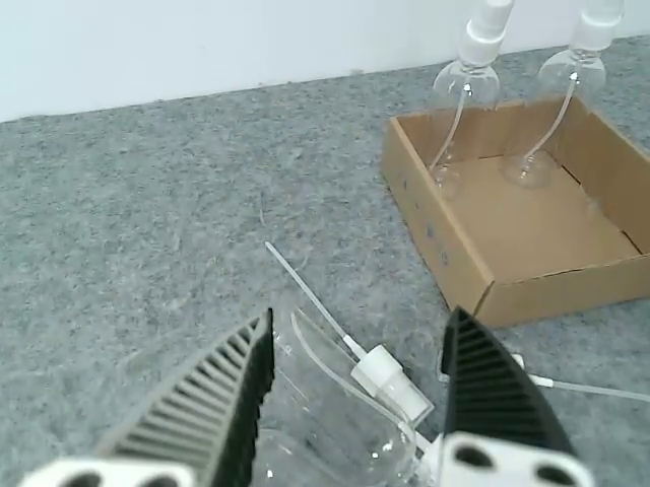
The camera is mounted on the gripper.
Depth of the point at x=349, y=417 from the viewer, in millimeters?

Looks like 260 millimeters.

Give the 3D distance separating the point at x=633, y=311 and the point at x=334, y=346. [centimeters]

roughly 20.2 centimeters

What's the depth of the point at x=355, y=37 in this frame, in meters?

Somewhere near 0.477 meters.

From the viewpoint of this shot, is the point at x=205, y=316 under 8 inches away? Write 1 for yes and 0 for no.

0

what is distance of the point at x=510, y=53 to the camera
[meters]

That's 0.544 meters.

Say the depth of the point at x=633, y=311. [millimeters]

Looks like 307 millimeters.

